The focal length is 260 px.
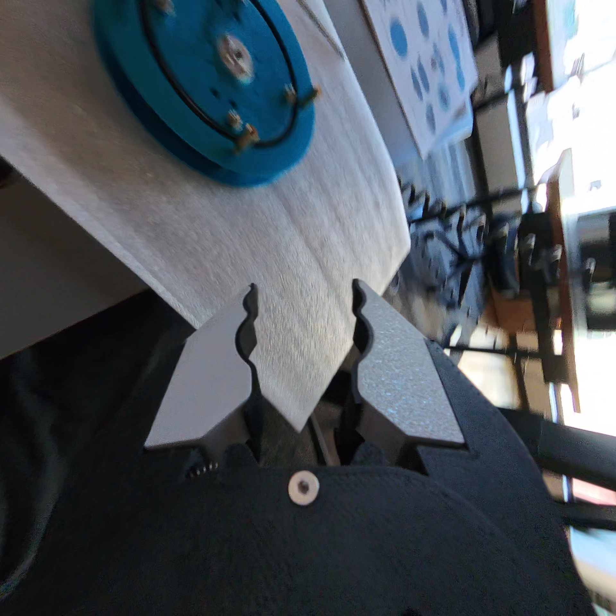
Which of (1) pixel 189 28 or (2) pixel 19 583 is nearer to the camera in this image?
(1) pixel 189 28

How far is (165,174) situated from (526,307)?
3423 millimetres

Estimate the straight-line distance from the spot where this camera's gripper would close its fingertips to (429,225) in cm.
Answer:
209.8

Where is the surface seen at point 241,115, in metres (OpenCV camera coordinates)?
(-0.038, -0.108, 0.146)

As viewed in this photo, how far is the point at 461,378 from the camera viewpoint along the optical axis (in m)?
0.078

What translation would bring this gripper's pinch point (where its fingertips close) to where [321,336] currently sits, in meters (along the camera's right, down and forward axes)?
(0.014, 0.038, 0.078)

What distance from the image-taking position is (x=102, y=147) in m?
0.123

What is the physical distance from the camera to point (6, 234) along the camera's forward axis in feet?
0.344

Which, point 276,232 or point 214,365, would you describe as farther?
point 276,232

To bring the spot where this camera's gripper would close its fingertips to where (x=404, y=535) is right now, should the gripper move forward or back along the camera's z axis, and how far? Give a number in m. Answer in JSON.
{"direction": "back", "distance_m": 0.109}

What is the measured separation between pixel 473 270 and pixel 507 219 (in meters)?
1.038

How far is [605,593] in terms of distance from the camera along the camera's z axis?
3.817 m

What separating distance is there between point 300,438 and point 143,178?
114.4cm

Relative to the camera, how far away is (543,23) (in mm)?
802

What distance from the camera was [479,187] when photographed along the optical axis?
2684 mm

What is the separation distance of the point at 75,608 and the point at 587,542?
7.312 metres

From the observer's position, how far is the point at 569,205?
1.181 m

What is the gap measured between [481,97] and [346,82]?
2964 millimetres

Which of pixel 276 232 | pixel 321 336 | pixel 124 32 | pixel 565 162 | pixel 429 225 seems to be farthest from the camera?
pixel 429 225

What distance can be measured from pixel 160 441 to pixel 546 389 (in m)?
4.765

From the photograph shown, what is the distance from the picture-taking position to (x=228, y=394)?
7.3 cm

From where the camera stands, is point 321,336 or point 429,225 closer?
point 321,336

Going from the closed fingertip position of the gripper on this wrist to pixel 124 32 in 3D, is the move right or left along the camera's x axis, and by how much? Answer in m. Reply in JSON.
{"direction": "left", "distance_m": 0.077}

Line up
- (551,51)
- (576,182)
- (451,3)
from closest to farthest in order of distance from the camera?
(451,3) < (551,51) < (576,182)

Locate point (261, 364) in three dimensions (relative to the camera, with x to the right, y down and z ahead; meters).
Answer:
(-0.033, 0.041, 0.185)

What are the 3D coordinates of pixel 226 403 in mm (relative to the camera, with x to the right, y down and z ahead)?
(-22, 26, 71)

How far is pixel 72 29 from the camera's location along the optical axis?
11.8 centimetres
